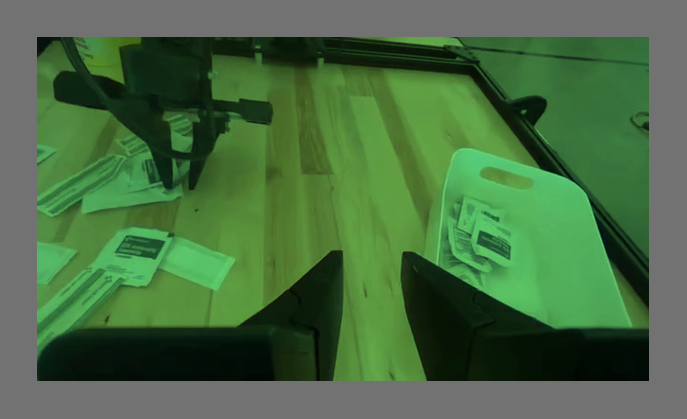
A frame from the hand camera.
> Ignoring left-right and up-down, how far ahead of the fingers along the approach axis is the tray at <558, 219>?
20.8 cm.
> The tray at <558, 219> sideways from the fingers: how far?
21.5 cm right.
